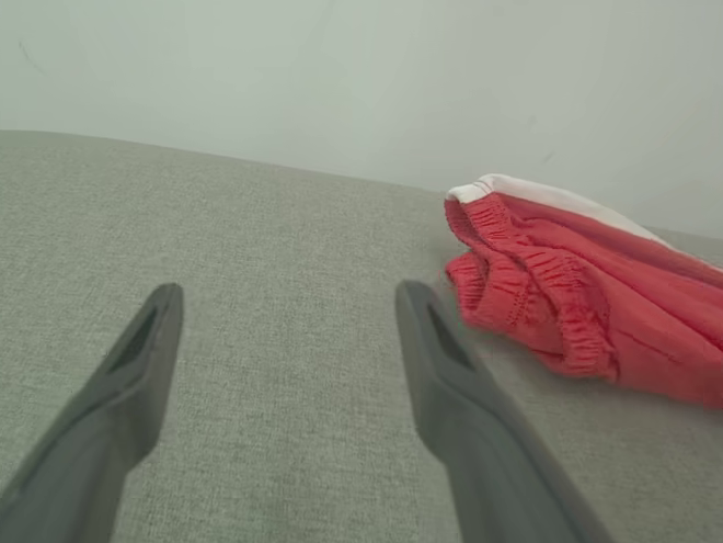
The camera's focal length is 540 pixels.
> Is the garment near 677,316 nearer the camera than the spot at pixel 144,78 is?
yes
> Tell me how far it is between the garment near 677,316 and the spot at pixel 43,494. I need it in cm.
28
> Say the depth of the spot at pixel 9,101. I need it in cm.
55
> Estimate the camera's range to the spot at pixel 319,256. I need it in cm.
31
